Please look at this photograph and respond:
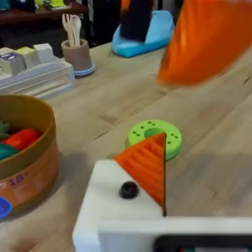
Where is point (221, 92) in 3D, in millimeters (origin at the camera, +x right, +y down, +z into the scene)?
(218, -76, 560)

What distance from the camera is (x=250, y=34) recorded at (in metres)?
0.120

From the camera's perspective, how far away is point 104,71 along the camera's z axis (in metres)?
0.639

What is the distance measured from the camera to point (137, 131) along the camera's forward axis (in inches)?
16.54

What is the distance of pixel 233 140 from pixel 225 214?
0.510ft

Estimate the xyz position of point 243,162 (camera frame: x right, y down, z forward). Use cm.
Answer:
(18.7, 5.9, 38.6)

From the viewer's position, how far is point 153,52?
2.435ft

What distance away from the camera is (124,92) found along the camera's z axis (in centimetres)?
55.9

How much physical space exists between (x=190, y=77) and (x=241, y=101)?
0.439m

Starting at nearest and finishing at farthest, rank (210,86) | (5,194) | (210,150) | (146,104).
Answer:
1. (5,194)
2. (210,150)
3. (146,104)
4. (210,86)

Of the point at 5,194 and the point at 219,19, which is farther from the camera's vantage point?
the point at 5,194

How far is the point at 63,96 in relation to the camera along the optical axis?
0.549 metres

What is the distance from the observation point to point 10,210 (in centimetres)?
31.1

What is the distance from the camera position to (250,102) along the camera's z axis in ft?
1.731

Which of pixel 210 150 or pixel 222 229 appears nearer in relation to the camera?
pixel 222 229

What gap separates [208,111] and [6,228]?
1.265 ft

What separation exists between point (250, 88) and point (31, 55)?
1.578 ft
